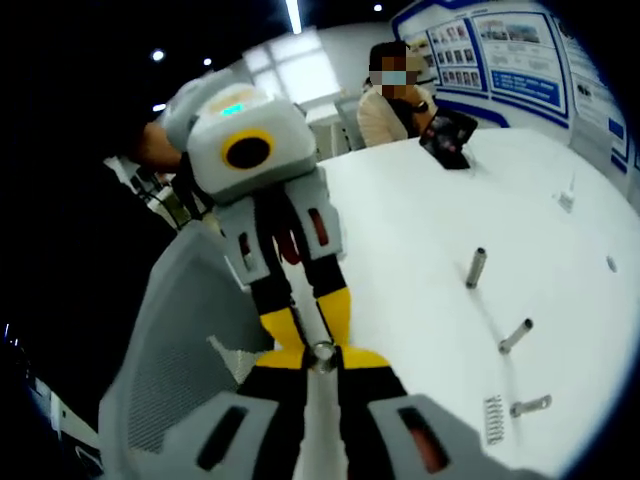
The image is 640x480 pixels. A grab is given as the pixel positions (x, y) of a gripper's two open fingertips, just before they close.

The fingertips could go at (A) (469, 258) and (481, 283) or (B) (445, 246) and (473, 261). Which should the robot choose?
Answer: A

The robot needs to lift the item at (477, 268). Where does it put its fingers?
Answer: [[461, 264], [489, 275]]

